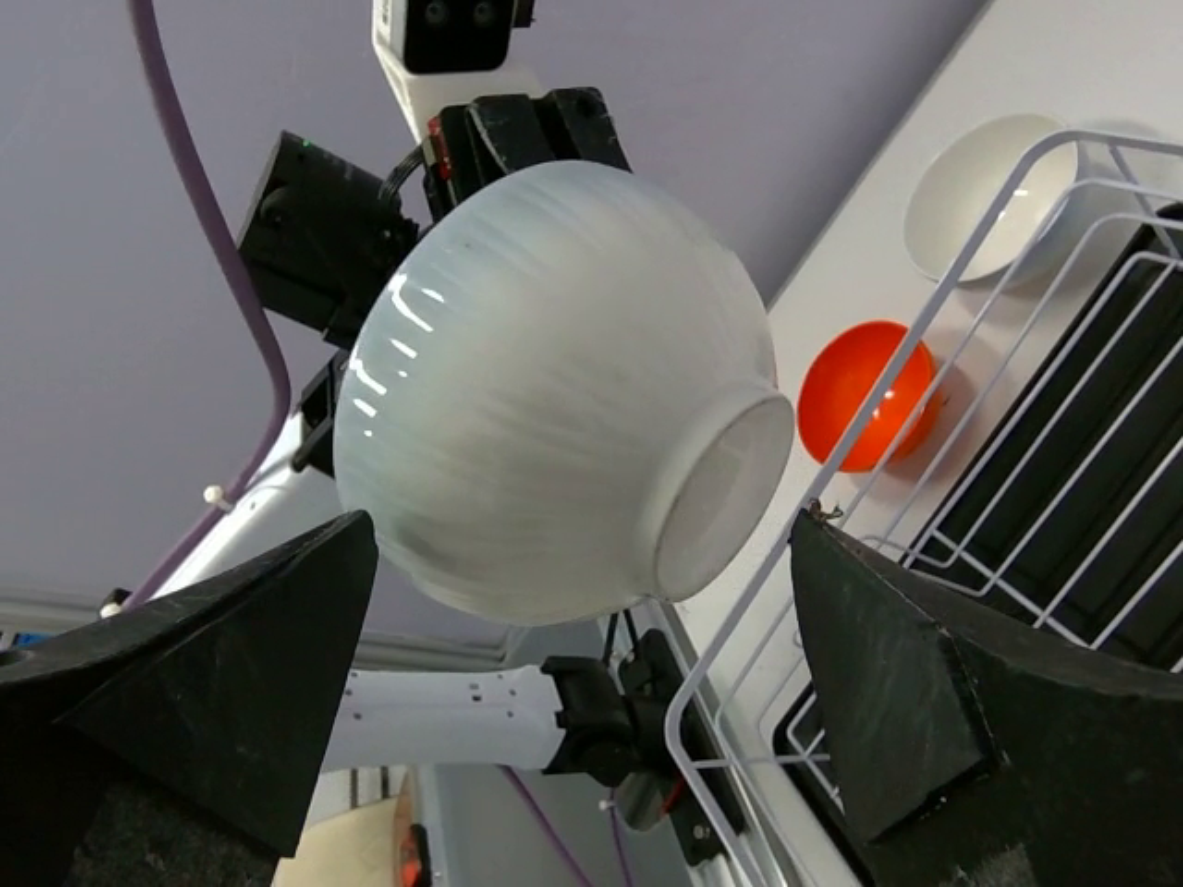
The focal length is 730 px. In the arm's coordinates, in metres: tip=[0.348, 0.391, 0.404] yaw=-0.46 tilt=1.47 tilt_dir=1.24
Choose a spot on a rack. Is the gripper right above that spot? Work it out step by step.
Rack: pixel (893, 512)
Going straight down, the gripper lands at: (579, 530)
Error right in the image ≈ -0.149 m (measured in the arm's xy plane; from this camera angle, the point appears right of the landing spot)
Error up in the image ≈ 0.162 m
Image right, in the arm's axes = (cos(yaw), sin(yaw)) = (cos(-0.46), sin(-0.46)) = (0.896, -0.444)
Image up, in the arm's axes = (-sin(yaw), cos(yaw)) = (0.444, 0.896)
Move = error right × image right + error up × image up = -0.149 × (0.896, -0.444) + 0.162 × (0.444, 0.896) = (-0.062, 0.211) m
New position = tip + move = (0.348, 0.391) + (-0.062, 0.211) = (0.286, 0.602) m
Length of the move = √((-0.062)² + 0.211²) = 0.220 m
Lined up (within 0.02 m)? 0.220 ≥ 0.02, so no
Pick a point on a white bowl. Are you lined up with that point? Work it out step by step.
White bowl: pixel (564, 438)
Going straight down, the gripper lands at: (579, 530)
Error right in the image ≈ 0.012 m (measured in the arm's xy plane; from this camera angle, the point appears left of the landing spot)
Error up in the image ≈ 0.012 m
Image right, in the arm's axes = (cos(yaw), sin(yaw)) = (cos(-0.46), sin(-0.46)) = (0.896, -0.444)
Image up, in the arm's axes = (-sin(yaw), cos(yaw)) = (0.444, 0.896)
Move = error right × image right + error up × image up = 0.012 × (0.896, -0.444) + 0.012 × (0.444, 0.896) = (0.016, 0.005) m
New position = tip + move = (0.348, 0.391) + (0.016, 0.005) = (0.364, 0.396) m
Length of the move = √(0.016² + 0.005²) = 0.017 m
Lined up (within 0.02 m)? 0.017 < 0.02, so yes
